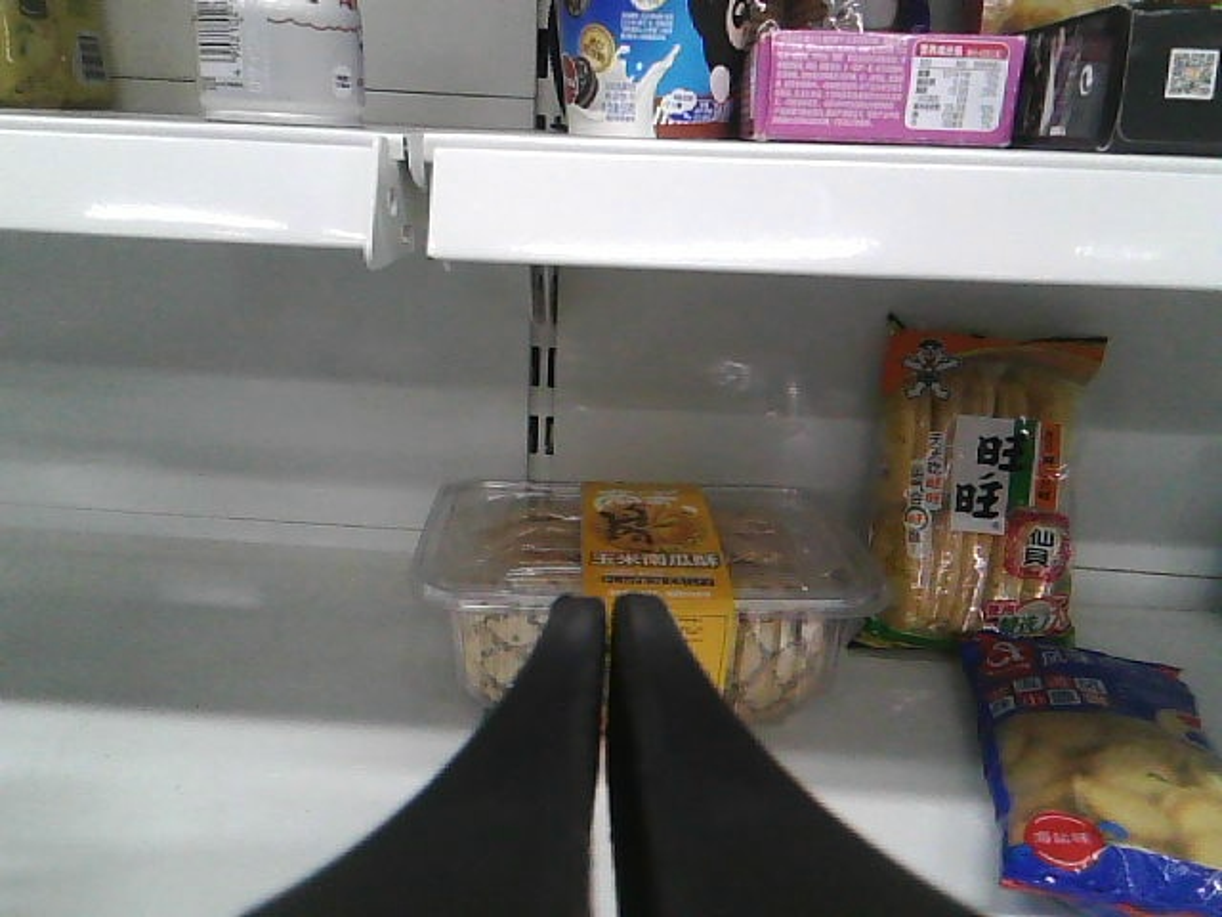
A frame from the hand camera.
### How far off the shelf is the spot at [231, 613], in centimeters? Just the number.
0.0

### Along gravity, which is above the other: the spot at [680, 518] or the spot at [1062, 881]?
spot at [680, 518]

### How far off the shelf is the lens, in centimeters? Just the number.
31.0

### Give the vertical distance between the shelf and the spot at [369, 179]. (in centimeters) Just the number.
29.2

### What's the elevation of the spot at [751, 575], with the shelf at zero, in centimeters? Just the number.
9.2

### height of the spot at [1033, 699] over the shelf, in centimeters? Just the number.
3.3

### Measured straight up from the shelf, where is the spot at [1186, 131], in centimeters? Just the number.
31.0

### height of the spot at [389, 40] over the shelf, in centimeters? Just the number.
35.1

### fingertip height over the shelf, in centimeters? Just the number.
24.4

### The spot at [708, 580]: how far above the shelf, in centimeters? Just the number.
9.5

